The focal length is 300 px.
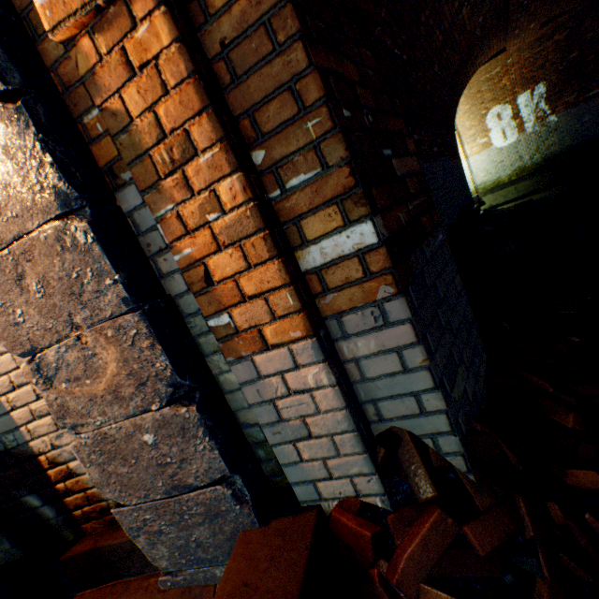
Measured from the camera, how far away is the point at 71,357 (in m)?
1.16

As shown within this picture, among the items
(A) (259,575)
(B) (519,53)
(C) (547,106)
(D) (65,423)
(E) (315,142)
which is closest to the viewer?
(E) (315,142)

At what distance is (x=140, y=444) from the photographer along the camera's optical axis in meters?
1.21

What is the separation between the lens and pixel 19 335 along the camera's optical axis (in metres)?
1.18

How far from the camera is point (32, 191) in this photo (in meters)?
1.00

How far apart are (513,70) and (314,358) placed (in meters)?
15.0

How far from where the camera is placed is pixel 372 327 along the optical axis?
108 cm

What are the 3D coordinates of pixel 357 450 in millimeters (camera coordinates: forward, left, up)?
(1069, -206, -540)

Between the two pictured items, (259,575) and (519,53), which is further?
(519,53)

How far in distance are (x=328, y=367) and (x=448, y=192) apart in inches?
263

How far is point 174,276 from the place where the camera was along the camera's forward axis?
1194mm

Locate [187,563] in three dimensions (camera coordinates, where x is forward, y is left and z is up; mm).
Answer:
(1348, 503, -1190)

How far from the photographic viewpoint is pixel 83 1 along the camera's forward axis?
841 mm

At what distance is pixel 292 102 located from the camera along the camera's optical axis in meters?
0.93

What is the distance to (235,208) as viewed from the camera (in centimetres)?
93

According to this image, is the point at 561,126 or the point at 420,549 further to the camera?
the point at 561,126

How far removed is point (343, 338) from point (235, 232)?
0.54 meters

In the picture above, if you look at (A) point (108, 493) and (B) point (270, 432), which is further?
(A) point (108, 493)

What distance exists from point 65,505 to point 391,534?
1731 millimetres

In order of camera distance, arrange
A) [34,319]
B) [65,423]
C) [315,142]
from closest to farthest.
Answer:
[315,142]
[34,319]
[65,423]

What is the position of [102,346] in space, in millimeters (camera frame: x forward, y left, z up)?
(1118, 736, -176)

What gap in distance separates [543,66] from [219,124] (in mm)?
15283

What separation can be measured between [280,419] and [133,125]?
3.64 ft
